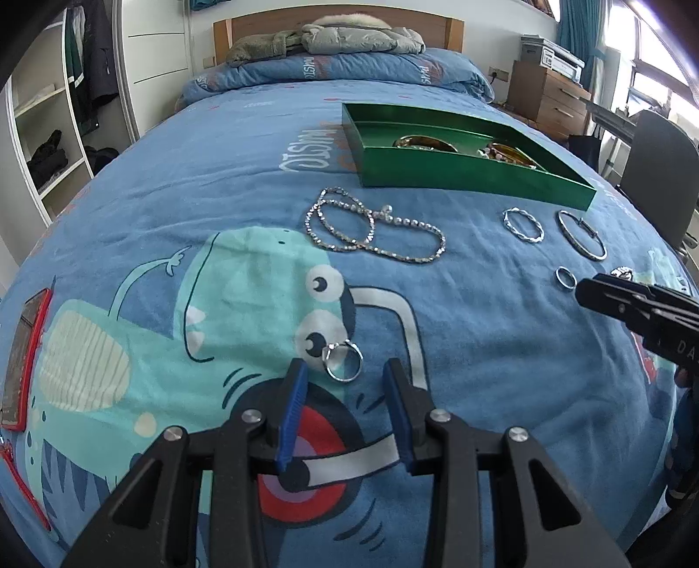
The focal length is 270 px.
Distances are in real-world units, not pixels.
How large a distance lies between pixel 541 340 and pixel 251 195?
9.30 inches

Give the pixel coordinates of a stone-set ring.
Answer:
(344, 361)

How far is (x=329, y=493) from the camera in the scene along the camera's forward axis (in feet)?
0.29

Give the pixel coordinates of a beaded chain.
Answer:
(376,232)

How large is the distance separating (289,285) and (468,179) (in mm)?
179

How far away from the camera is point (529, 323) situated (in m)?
0.13

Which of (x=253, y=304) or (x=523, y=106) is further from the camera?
(x=523, y=106)

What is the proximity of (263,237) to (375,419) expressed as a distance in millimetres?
131

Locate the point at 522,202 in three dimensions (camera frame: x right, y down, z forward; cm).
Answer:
(17.2, -9.0, 21.0)

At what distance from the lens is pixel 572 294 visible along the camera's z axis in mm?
142

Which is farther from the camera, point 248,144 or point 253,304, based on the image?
point 248,144

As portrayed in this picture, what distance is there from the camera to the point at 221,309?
0.456ft

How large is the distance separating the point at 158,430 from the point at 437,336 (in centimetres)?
15.3

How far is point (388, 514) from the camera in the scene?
3.18 inches

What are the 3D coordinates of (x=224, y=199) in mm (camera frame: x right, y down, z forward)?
(-104, -82, 204)

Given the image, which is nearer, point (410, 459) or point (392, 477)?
point (410, 459)

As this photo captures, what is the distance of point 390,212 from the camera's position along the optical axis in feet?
0.61

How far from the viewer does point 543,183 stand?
0.20 meters

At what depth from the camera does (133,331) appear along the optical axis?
12.8 centimetres
